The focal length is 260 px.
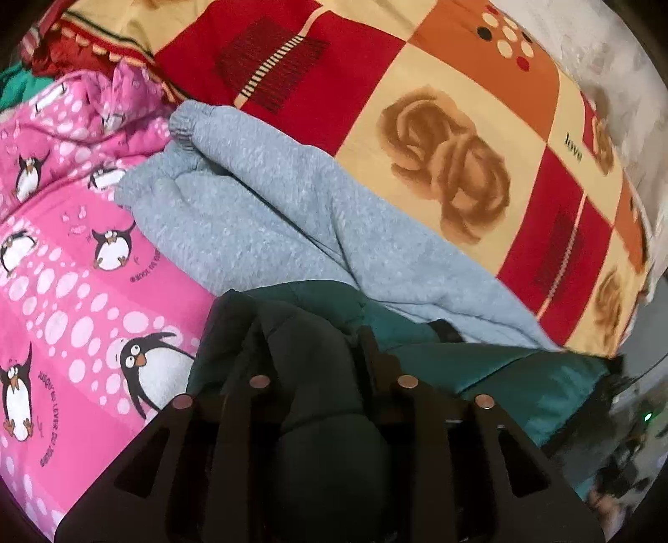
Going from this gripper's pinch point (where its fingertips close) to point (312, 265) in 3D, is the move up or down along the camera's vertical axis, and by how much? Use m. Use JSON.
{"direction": "up", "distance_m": 0.043}

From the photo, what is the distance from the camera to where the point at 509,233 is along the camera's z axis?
0.29 m

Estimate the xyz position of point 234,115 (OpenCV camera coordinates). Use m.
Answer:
(-0.096, -0.160, 0.212)

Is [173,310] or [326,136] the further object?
[326,136]

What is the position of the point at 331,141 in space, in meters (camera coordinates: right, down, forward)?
(0.001, -0.155, 0.272)

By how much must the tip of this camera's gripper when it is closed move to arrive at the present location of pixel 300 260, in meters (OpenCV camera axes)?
(-0.024, -0.046, 0.081)

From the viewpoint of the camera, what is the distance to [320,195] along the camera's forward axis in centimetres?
23.0

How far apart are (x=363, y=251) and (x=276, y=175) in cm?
10.6

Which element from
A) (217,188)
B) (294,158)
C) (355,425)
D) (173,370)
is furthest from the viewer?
(294,158)

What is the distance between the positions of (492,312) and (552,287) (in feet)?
0.57

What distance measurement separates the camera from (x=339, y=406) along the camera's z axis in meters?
0.07

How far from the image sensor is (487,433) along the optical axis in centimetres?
5.2

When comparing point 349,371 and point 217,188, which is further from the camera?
point 217,188

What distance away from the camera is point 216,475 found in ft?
0.14

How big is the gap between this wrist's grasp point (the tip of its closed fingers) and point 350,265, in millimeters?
117

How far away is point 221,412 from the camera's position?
0.07 metres

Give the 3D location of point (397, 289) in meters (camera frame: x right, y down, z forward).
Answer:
(0.065, 0.014, 0.245)

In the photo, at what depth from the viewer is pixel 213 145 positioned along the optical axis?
0.20 m

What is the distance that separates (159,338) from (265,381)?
8.8cm

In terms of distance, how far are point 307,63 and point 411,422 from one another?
36.2 centimetres

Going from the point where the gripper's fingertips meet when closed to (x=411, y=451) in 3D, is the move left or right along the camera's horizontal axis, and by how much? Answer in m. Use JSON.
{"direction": "right", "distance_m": 0.020}

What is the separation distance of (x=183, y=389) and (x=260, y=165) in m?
0.19

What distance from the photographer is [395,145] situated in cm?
27.6

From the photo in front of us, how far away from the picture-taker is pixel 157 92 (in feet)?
0.62

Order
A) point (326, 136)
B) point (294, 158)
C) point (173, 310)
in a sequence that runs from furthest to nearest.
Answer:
point (326, 136), point (294, 158), point (173, 310)
